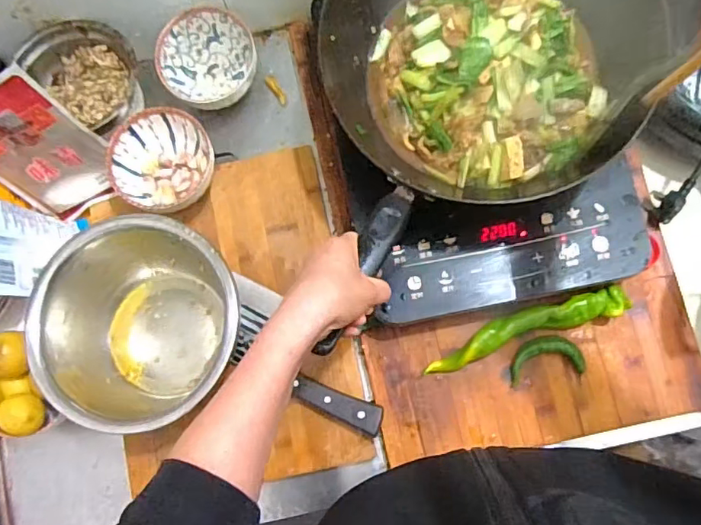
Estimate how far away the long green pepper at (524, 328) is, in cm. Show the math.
Edge pixels: (425, 368), (629, 298)
True size ~ 23.7 cm
Apparent size = sqrt((629 - 425)**2 + (368 - 298)**2) = 216 px
Focal length ~ 530 px
Depth = focal length * true size / apparent size = 530 * 23.7 / 216 = 58.2 cm
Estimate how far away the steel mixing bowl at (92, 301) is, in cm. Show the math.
Edge pixels: (131, 215), (131, 435)
True size ~ 23.6 cm
Apparent size = 435 - 215 = 220 px
Depth = focal length * true size / apparent size = 530 * 23.6 / 220 = 56.9 cm
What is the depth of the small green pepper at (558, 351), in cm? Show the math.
Edge pixels: (508, 369), (584, 358)
True size ~ 8.5 cm
Apparent size = sqrt((584 - 508)**2 + (369 - 358)**2) = 77 px
Depth = focal length * true size / apparent size = 530 * 8.5 / 77 = 58.5 cm
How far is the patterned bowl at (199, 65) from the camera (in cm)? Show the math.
Edge pixels: (205, 6), (205, 112)
True size ~ 13.0 cm
Apparent size = 112 - 6 = 106 px
Depth = focal length * true size / apparent size = 530 * 13.0 / 106 = 65.0 cm
